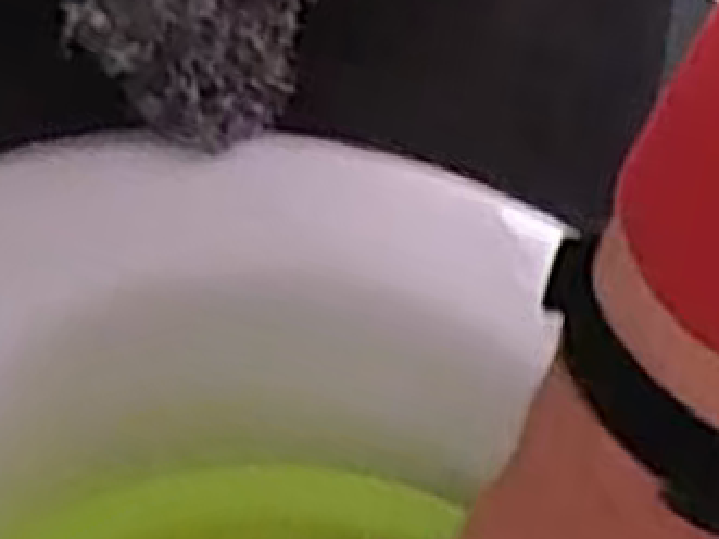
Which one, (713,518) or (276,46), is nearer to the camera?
(713,518)

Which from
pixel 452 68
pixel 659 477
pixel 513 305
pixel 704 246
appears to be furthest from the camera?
pixel 452 68

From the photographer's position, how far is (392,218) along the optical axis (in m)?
0.510

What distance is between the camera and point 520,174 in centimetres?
96.3

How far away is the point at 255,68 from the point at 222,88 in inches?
0.56

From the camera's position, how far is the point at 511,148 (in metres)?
0.954

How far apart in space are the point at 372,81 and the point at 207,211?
1.409 ft

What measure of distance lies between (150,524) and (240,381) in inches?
2.05

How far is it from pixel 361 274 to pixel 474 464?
0.068 meters

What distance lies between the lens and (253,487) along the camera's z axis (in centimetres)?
51.1

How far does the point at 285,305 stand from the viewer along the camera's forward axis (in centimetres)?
50.9

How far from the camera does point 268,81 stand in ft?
1.709

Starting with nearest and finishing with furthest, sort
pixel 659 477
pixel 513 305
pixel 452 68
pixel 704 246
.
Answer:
pixel 704 246
pixel 659 477
pixel 513 305
pixel 452 68

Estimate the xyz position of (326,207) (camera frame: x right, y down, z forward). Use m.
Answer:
(-0.010, -0.020, 0.513)

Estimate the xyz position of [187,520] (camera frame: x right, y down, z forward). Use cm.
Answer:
(-5.3, 7.8, 50.8)

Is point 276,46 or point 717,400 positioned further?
point 276,46

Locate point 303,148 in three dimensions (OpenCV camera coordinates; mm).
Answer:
(-18, -39, 520)

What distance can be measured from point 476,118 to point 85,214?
0.452 m

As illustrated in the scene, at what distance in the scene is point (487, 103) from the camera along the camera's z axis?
0.933 m

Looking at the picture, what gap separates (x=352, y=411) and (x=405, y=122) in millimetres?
455

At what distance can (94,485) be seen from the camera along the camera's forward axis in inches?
19.97

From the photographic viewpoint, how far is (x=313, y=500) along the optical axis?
50.8cm
